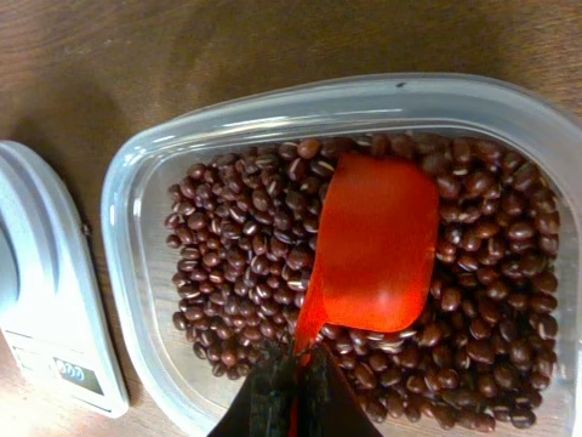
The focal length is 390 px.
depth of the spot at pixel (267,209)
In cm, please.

About 13.1 cm.

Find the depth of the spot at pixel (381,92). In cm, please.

About 8.5 cm.

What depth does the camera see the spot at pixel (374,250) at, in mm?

About 107 mm.

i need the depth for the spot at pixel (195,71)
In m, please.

About 0.209 m.

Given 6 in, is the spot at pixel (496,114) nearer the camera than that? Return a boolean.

True

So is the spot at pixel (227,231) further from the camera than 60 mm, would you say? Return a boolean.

True

